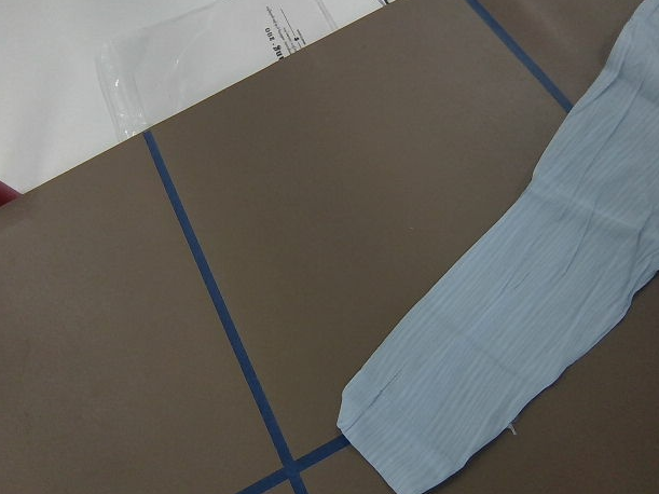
At what distance from the camera does pixel (265, 266) appear, in m? A rough figure will do. 0.49
How far away from the viewer does pixel (457, 271) sit, in m? A rough figure will do. 0.46
Would pixel (107, 398) be more than 0.19 m from the camera in this shot? Write 1 for yes and 0 for no. 1
What's the z-distance of pixel (214, 143) from the camera, in m? A rough figure will do. 0.56
